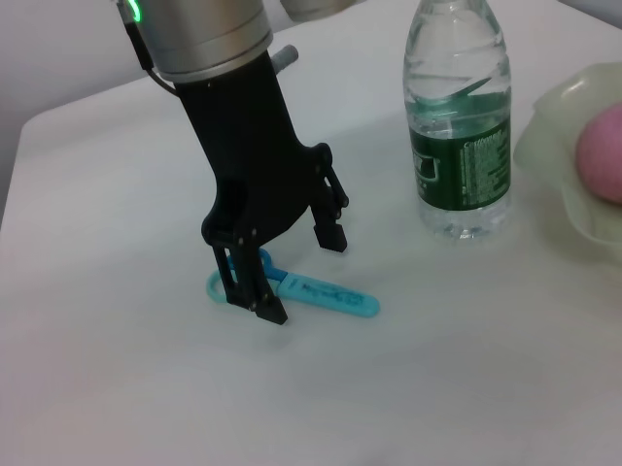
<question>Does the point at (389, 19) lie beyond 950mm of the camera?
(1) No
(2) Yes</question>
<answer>1</answer>
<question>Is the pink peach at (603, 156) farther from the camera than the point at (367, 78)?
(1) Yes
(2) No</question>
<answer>2</answer>
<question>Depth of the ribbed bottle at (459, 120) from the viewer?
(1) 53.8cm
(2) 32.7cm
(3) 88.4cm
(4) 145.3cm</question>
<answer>2</answer>
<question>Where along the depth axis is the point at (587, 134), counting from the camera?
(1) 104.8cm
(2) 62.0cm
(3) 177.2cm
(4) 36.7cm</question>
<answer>4</answer>
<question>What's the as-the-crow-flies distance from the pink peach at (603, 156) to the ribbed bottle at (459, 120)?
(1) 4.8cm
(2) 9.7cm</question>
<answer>2</answer>
